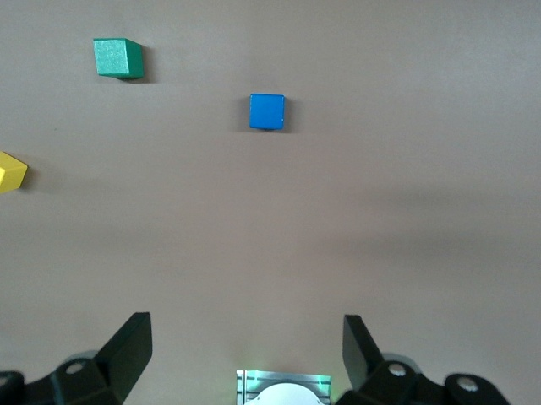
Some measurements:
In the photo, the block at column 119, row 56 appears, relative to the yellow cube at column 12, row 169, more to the right.
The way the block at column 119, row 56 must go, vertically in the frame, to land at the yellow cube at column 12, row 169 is down.
